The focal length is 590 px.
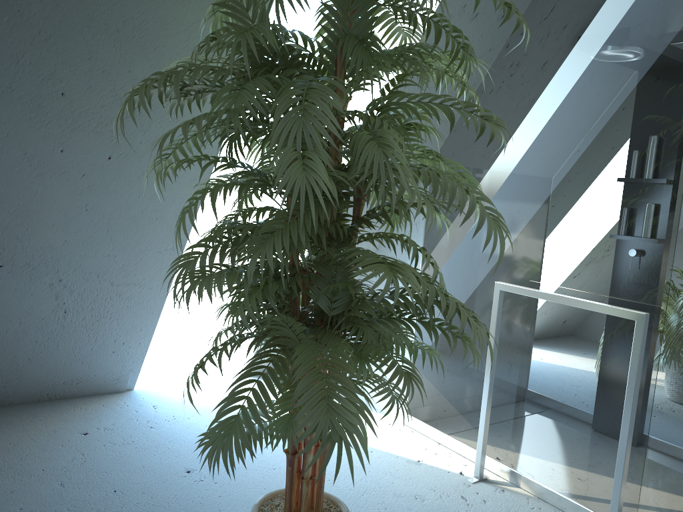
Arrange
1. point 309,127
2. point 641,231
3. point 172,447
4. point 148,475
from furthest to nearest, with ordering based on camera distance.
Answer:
point 172,447 → point 148,475 → point 641,231 → point 309,127

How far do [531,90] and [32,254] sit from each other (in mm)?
2127

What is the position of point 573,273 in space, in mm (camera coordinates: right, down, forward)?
(906, 66, 2305)

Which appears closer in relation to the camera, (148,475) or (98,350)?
(148,475)

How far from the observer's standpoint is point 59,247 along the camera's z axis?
2360mm

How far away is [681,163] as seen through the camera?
78.0 inches

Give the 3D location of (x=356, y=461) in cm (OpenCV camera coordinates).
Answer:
(7, 91, 263)

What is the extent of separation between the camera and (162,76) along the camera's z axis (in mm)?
1350

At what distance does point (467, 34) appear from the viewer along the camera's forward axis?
2.46 metres

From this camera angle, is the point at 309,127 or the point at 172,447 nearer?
the point at 309,127

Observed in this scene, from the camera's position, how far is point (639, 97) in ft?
6.89

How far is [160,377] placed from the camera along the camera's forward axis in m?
3.45

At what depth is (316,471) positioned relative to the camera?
5.64 feet

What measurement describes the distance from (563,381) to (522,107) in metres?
1.15

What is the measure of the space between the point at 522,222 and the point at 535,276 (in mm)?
236

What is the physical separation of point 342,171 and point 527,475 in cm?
178

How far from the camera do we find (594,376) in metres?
2.23

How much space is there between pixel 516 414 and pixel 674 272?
1.18 metres

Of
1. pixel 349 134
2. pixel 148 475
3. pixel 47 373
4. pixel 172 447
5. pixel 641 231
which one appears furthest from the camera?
pixel 47 373

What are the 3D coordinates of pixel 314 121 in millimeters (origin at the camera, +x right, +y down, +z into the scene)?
(-56, -279, 1220)

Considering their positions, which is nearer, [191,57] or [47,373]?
[191,57]

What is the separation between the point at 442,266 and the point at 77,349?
1.81m

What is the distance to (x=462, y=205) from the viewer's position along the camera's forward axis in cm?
131
